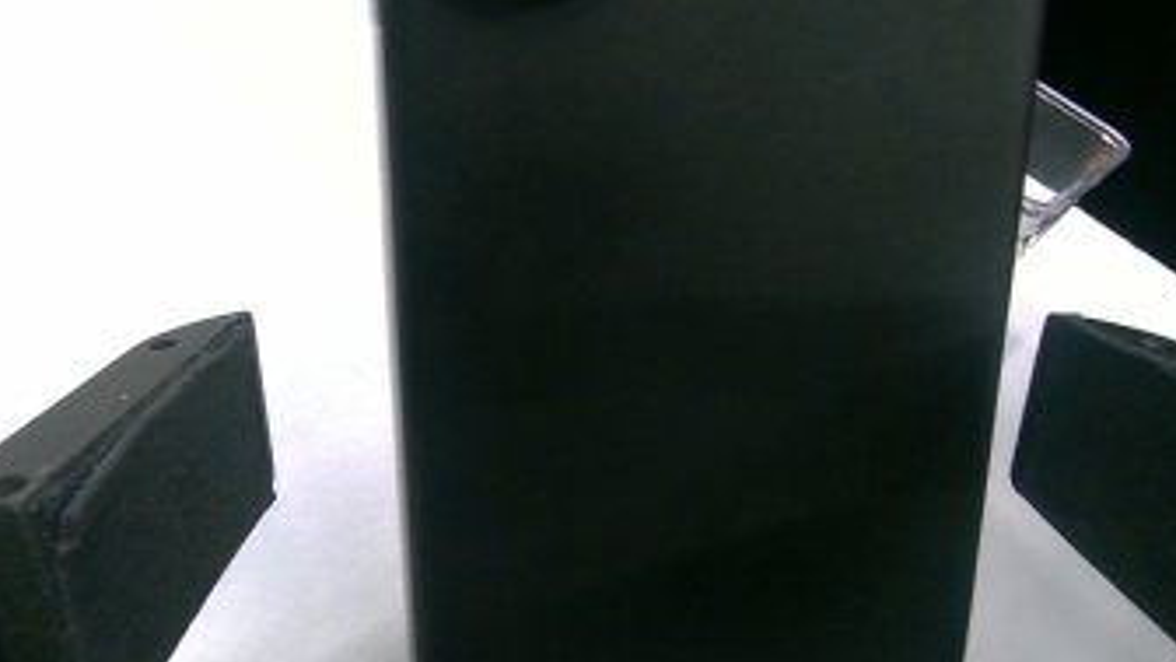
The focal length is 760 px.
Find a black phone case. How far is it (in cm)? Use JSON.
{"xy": [705, 96], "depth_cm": 8.8}
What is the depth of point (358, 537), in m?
0.154
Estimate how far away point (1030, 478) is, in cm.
10.4
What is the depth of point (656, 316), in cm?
7.6
